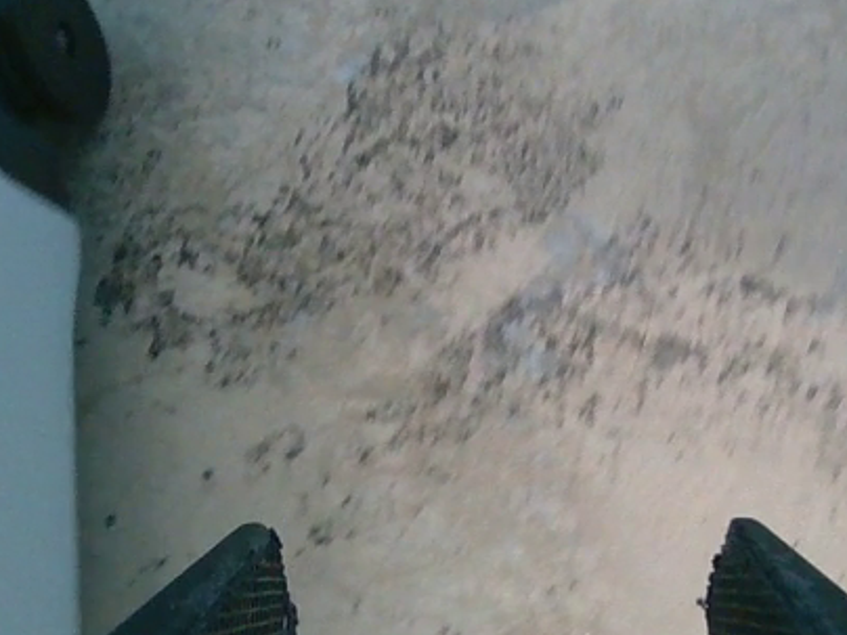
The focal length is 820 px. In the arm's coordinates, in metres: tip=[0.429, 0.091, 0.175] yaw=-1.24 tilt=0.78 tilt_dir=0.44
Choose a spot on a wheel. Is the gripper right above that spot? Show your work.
Wheel: pixel (24, 49)
Going straight down, the gripper lands at: (563, 545)
Error right in the image ≈ -0.159 m
Error up in the image ≈ 0.149 m
Image right, in the arm's axes = (cos(yaw), sin(yaw)) = (cos(-1.24), sin(-1.24)) = (0.325, -0.946)
Image up, in the arm's axes = (-sin(yaw), cos(yaw)) = (0.946, 0.325)
Move = error right · image right + error up · image up = -0.159 · (0.325, -0.946) + 0.149 · (0.946, 0.325) = (0.089, 0.199) m
Target = tip + move = (0.429, 0.091) + (0.089, 0.199) = (0.518, 0.290) m
Length of the move = √(0.089² + 0.199²) = 0.218 m
Lined up (within 0.02 m)? 0.218 ≥ 0.02, so no
